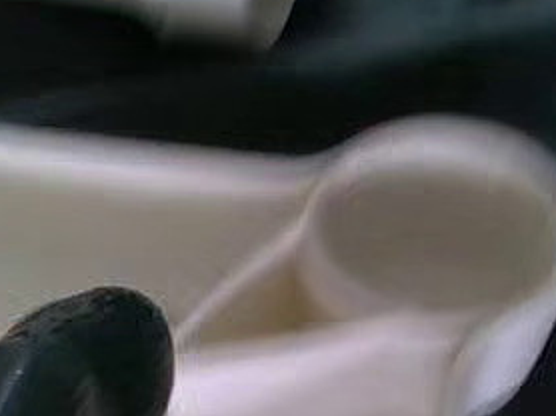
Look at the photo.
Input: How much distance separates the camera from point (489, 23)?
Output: 32.9cm
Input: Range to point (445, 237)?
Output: 19.6cm
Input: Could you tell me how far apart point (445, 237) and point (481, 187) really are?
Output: 1.8cm
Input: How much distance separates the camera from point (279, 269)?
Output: 19.2cm
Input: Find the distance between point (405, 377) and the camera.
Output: 17.2cm
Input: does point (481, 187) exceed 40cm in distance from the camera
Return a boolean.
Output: false
